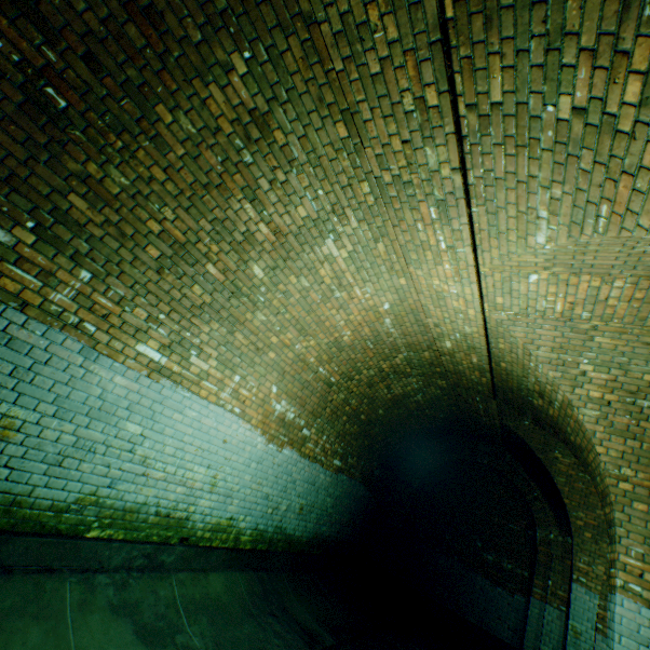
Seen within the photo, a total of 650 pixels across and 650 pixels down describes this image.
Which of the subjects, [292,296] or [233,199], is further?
[292,296]

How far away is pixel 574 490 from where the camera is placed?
25.1 feet

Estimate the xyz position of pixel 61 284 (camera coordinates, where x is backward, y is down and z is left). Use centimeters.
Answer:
(-296, -34, 222)

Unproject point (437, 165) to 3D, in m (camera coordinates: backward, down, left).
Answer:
(-2.97, -1.36, -0.97)

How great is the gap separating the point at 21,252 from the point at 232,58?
223 centimetres

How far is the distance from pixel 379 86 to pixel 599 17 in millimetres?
1344

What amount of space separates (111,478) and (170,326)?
64.9 inches

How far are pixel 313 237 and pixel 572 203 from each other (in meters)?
2.54

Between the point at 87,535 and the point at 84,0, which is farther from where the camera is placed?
the point at 87,535

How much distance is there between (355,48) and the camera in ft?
8.06

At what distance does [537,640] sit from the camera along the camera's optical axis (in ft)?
24.0

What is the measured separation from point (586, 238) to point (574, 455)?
178 inches

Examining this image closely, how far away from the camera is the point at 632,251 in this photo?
2.83 m

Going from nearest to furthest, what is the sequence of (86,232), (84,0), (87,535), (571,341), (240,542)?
(84,0)
(86,232)
(87,535)
(571,341)
(240,542)

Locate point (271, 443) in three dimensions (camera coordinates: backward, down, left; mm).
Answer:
(-5519, 1897, 853)

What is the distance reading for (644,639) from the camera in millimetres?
3710

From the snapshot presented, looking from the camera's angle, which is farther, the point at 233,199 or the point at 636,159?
the point at 233,199

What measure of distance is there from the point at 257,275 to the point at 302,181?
126 cm

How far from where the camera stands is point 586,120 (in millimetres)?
2063

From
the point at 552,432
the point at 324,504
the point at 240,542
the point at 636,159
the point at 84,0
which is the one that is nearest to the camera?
the point at 636,159

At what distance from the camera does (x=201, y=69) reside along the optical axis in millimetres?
2777

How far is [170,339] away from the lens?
12.6ft

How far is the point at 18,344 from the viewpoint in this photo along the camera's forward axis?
2.81 m
